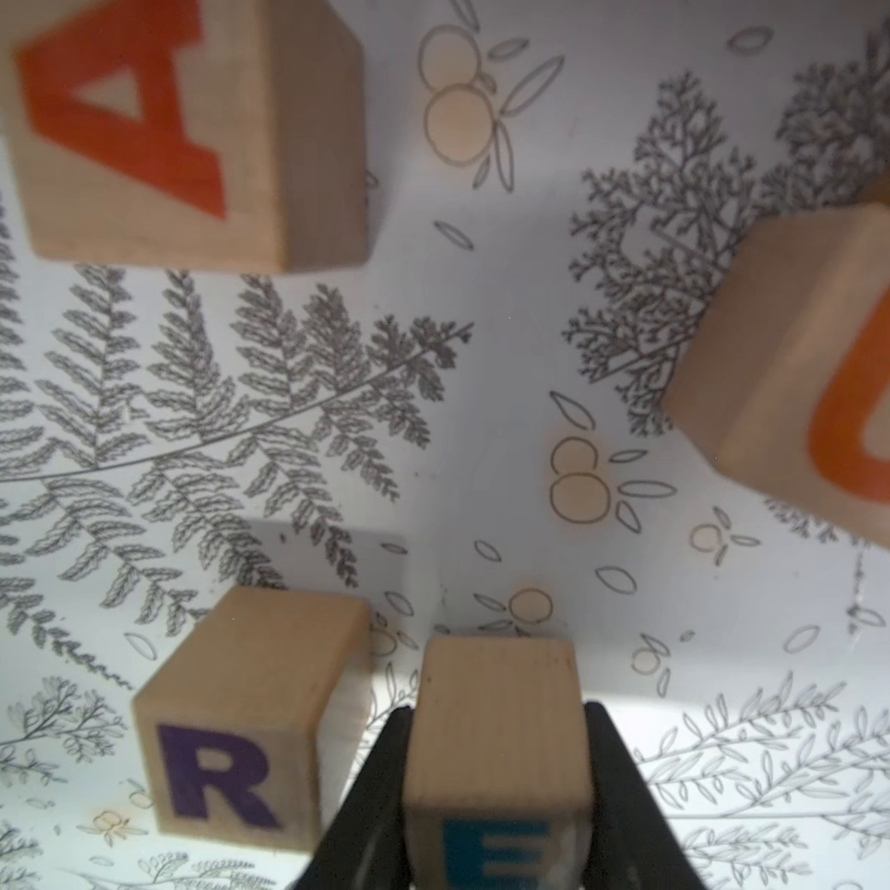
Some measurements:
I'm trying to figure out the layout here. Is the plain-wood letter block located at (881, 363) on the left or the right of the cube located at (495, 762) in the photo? Right.
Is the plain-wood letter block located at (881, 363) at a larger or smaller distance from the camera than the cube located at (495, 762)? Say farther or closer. Closer.
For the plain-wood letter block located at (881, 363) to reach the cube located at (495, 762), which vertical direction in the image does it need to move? Down.
